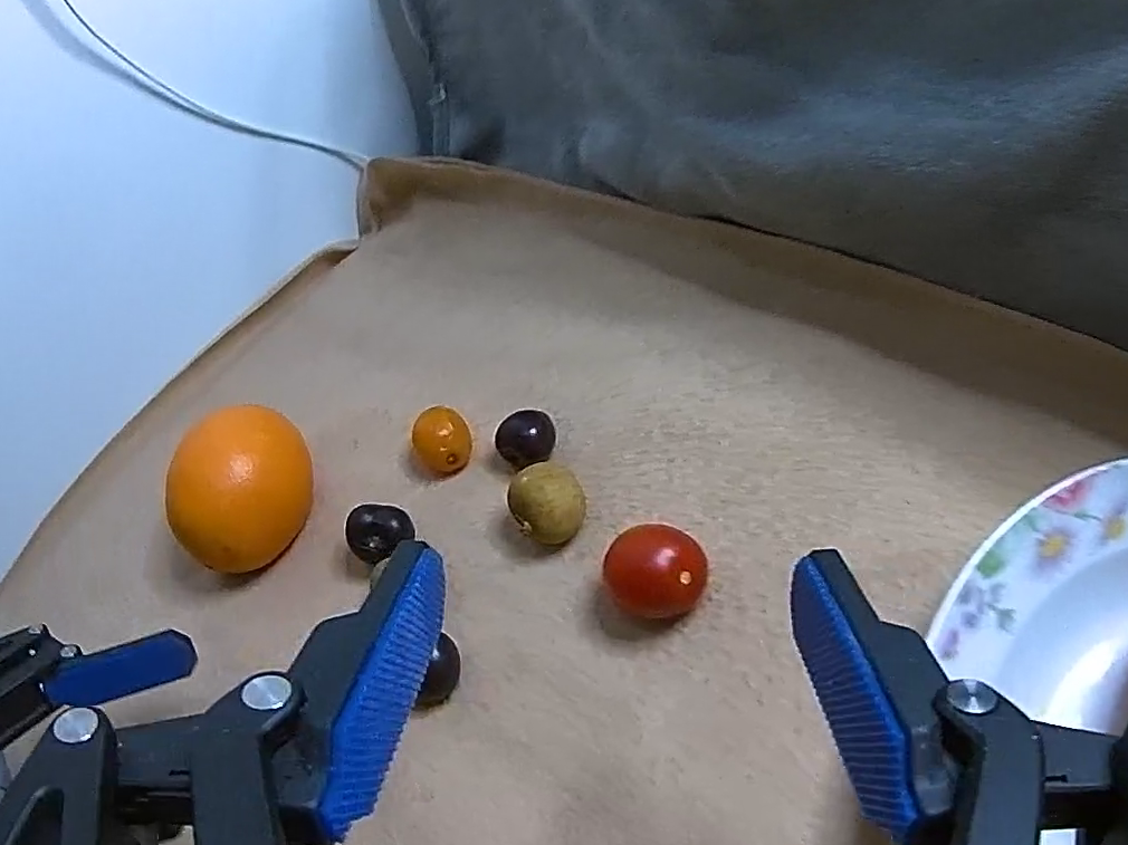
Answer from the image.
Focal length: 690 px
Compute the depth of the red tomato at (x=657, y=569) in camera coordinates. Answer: Close to 20.1 centimeters.
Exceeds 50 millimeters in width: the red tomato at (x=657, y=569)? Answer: No
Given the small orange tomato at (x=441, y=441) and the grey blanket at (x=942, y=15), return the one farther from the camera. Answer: That would be the small orange tomato.
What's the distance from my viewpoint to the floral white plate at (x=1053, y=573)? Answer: 16.7 centimeters or so.
